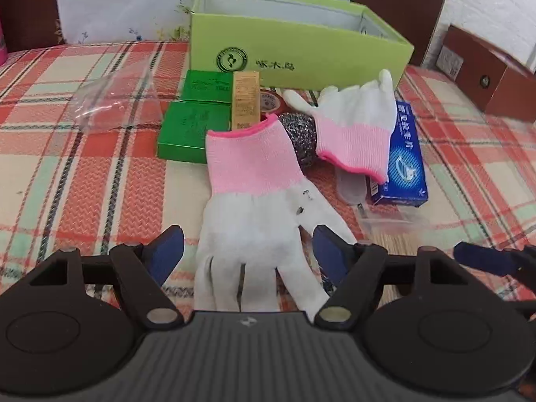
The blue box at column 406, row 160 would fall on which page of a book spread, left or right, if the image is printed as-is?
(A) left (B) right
B
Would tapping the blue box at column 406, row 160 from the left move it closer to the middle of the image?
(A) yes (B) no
B
